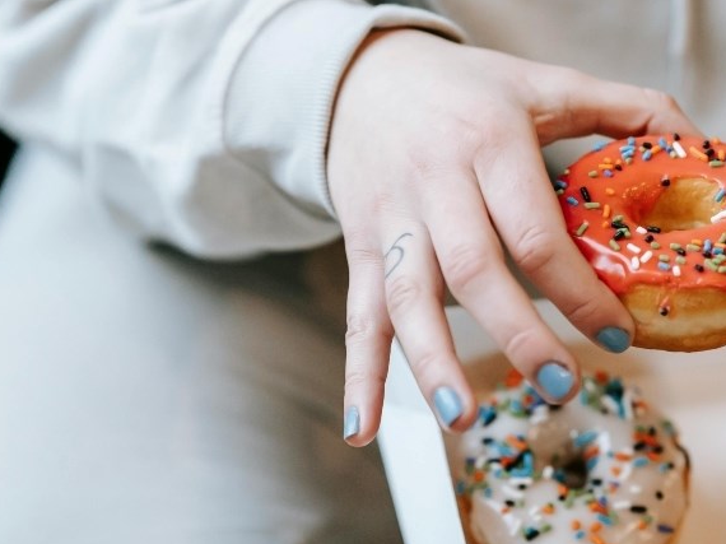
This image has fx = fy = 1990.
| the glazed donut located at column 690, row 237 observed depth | 0.654 m |
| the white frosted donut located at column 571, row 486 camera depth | 0.788 m |
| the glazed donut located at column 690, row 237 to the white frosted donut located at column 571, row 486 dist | 0.170 m |
